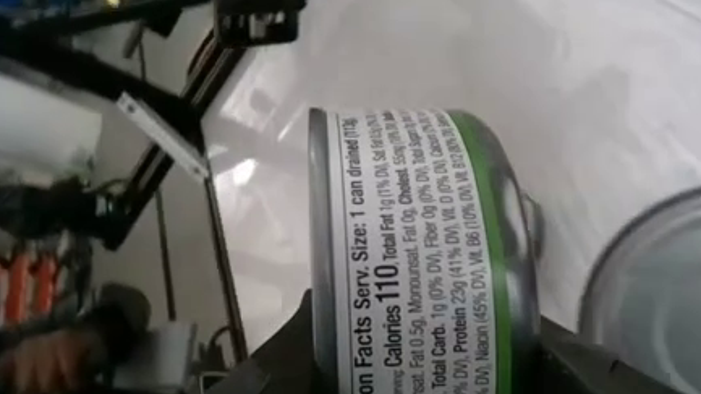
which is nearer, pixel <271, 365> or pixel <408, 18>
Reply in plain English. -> Looks like pixel <271, 365>.
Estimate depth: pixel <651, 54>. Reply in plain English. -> 28.7 cm from the camera.
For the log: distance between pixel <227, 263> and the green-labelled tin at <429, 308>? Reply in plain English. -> ~52.5 cm
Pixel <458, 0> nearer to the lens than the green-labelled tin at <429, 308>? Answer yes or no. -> no
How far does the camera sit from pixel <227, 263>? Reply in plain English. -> I'd say 57.7 cm.
